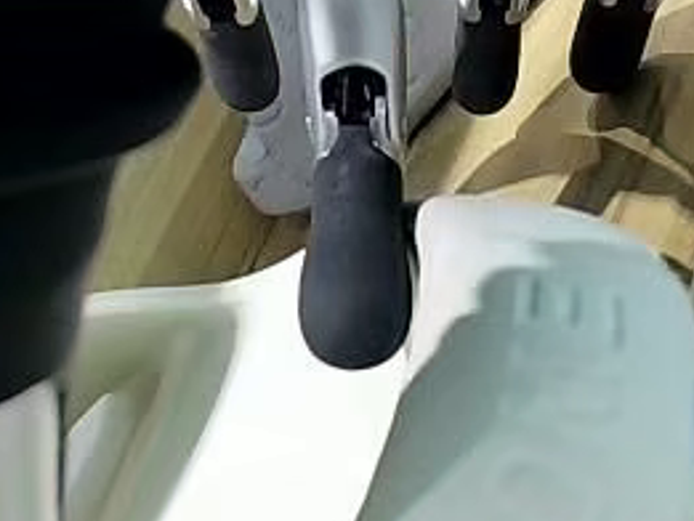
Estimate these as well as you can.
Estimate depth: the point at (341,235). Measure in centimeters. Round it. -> 11 centimeters
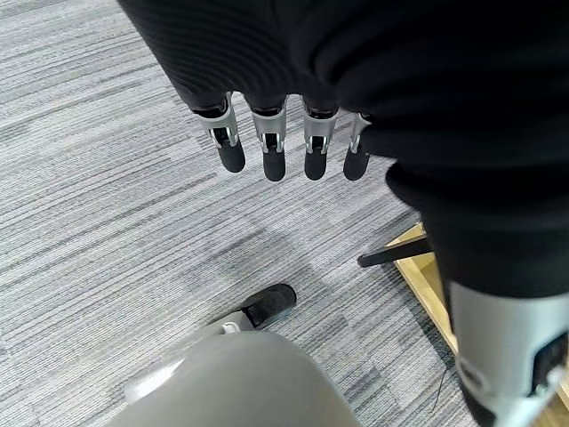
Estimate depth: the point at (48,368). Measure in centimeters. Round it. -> 48 centimeters
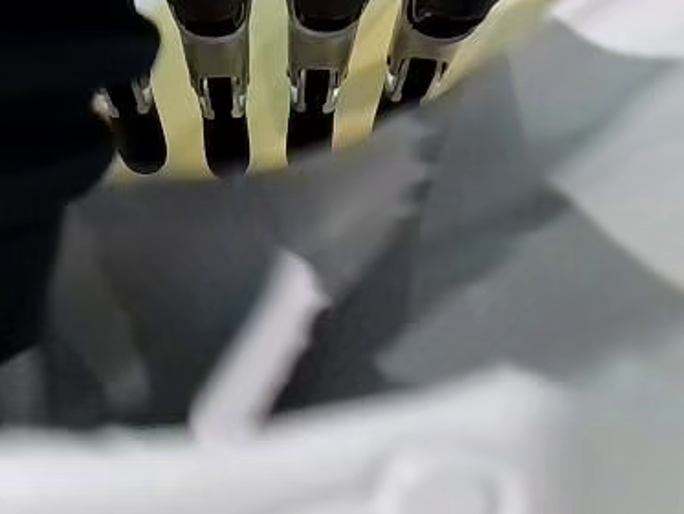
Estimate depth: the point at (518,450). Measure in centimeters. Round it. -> 10 centimeters
